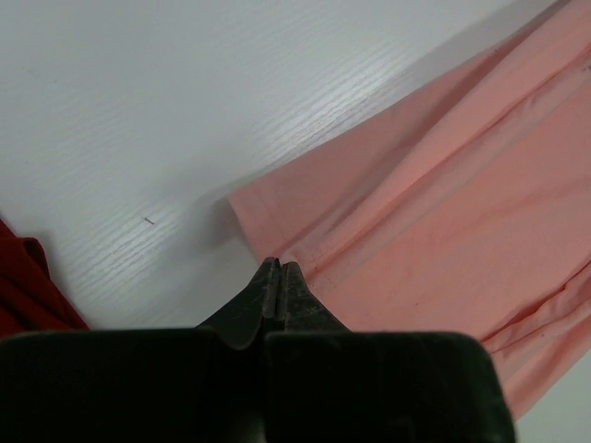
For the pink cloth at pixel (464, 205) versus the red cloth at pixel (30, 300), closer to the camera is the red cloth.
